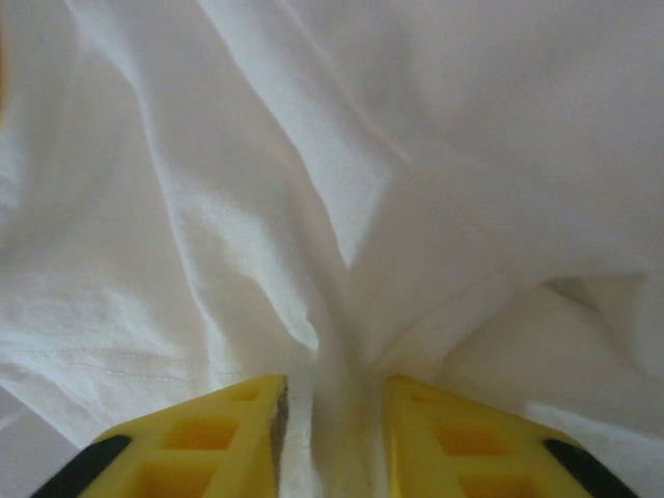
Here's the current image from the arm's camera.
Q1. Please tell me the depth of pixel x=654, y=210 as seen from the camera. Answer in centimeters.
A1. 7.4 centimeters

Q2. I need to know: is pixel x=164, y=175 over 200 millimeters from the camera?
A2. no

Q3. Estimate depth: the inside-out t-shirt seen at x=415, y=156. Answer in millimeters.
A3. 86 millimeters

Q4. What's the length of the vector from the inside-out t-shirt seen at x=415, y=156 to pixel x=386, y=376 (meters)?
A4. 0.048 meters

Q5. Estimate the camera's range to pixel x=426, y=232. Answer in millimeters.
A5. 87 millimeters

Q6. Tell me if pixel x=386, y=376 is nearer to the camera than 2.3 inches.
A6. no

